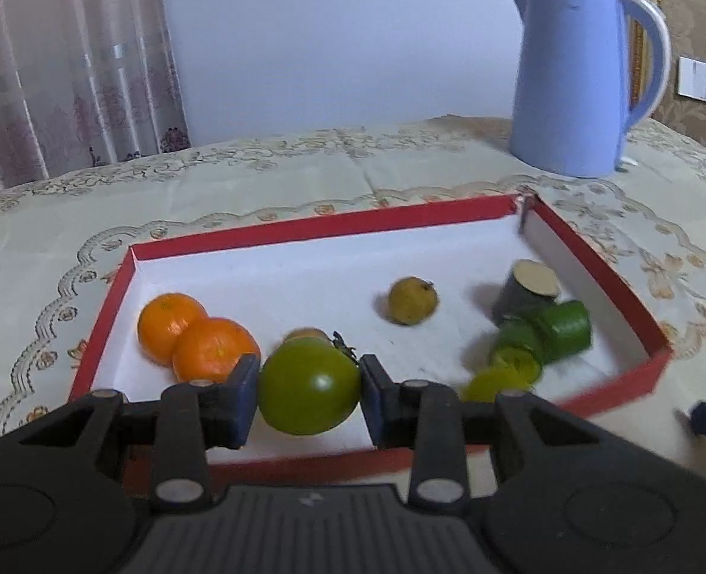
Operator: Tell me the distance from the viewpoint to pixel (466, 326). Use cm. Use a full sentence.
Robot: The depth of pixel (466, 326) is 26.8 cm.
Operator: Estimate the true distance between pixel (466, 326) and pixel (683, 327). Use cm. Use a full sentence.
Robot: The distance of pixel (466, 326) from pixel (683, 327) is about 16.8 cm.
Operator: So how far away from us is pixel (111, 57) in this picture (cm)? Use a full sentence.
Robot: Pixel (111, 57) appears at a camera distance of 92.2 cm.
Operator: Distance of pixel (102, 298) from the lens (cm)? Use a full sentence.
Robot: The distance from the camera to pixel (102, 298) is 30.0 cm.
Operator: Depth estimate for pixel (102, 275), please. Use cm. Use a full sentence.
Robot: In this image, the depth of pixel (102, 275) is roughly 32.5 cm.
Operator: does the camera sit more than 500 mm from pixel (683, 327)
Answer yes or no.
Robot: no
